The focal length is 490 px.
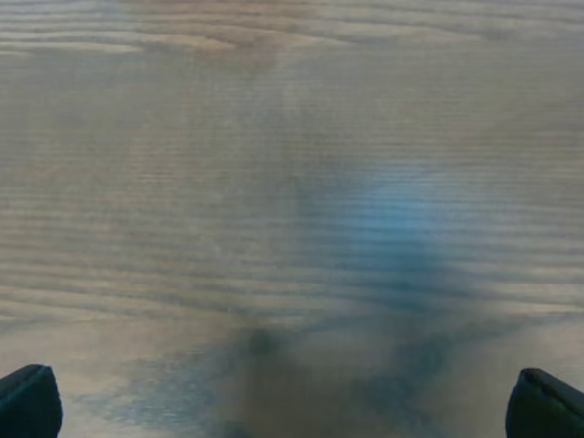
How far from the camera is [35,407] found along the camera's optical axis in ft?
0.28

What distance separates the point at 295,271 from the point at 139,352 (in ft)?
0.26

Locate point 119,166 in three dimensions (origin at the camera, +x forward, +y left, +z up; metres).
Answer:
(0.269, 0.095, 0.029)

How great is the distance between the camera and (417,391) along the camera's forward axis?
20.7cm

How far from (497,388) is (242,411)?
0.11 metres

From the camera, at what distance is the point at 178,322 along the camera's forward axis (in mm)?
224

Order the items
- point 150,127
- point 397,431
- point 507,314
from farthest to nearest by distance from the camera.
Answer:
1. point 150,127
2. point 507,314
3. point 397,431

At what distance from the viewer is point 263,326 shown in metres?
0.22

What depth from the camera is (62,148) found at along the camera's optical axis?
27.6cm

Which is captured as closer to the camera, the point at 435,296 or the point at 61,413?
the point at 61,413

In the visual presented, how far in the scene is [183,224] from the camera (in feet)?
0.82

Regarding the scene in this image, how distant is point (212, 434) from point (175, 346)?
0.04 m

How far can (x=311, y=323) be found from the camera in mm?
222

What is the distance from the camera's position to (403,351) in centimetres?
21.6

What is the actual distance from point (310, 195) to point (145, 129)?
10.5cm

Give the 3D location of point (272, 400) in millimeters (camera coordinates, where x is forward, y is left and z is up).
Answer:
(206, 8, -77)

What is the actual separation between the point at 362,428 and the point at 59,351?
138 millimetres

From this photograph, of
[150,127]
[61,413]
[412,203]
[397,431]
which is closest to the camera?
[61,413]

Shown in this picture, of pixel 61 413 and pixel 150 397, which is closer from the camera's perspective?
pixel 61 413

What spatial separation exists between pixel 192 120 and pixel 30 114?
0.327 feet

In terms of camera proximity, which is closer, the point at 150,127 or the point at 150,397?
the point at 150,397

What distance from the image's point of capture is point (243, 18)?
0.33 m

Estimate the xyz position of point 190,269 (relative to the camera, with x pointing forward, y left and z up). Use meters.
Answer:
(0.237, 0.049, -0.024)
